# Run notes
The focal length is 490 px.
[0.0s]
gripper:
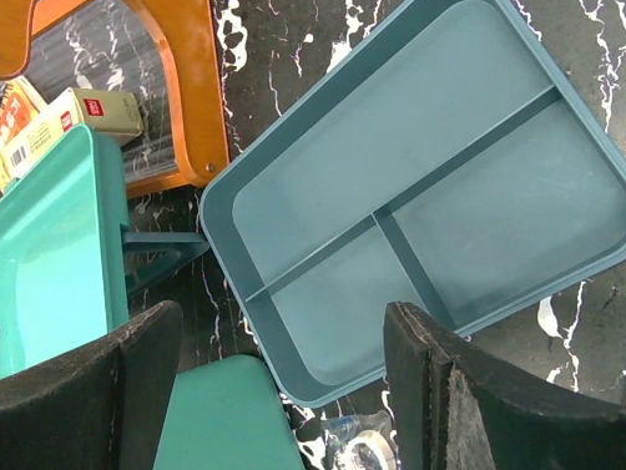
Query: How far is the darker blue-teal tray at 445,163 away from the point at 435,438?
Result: 181 mm
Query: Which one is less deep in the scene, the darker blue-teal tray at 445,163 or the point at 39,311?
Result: the darker blue-teal tray at 445,163
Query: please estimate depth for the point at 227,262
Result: 319 mm
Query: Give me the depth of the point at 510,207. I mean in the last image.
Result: 247 mm
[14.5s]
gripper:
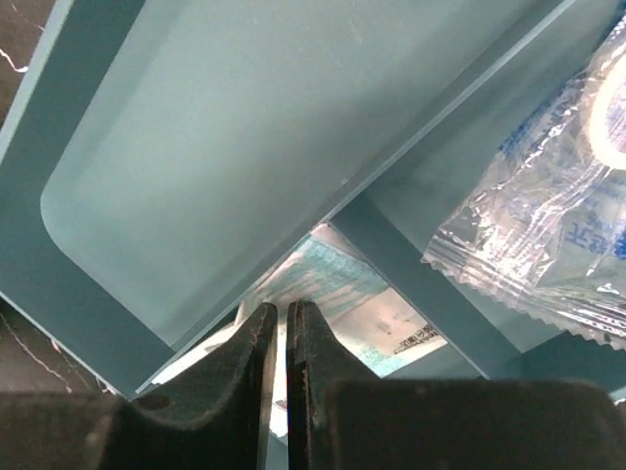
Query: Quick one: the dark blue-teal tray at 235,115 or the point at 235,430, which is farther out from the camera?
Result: the dark blue-teal tray at 235,115
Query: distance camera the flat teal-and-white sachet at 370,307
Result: 148 mm
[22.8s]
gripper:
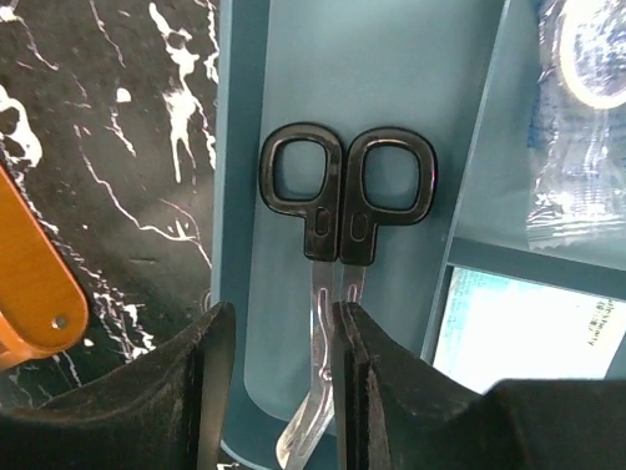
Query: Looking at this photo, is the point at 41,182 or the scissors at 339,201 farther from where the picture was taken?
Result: the point at 41,182
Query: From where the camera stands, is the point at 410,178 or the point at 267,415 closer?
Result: the point at 410,178
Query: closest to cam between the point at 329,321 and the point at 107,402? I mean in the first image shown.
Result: the point at 107,402
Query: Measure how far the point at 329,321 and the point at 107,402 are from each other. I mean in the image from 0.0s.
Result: 222 mm
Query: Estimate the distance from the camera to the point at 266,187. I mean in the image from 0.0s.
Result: 327 mm
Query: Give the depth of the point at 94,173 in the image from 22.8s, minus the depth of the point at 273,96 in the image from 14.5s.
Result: 76 mm
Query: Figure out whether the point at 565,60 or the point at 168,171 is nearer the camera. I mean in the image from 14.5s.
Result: the point at 565,60
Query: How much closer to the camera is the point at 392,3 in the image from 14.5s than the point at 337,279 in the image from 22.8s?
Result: 68 mm
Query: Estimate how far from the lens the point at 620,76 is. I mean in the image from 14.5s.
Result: 97 mm
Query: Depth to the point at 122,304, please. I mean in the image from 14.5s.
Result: 187 mm
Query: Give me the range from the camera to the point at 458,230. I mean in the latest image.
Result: 173 mm
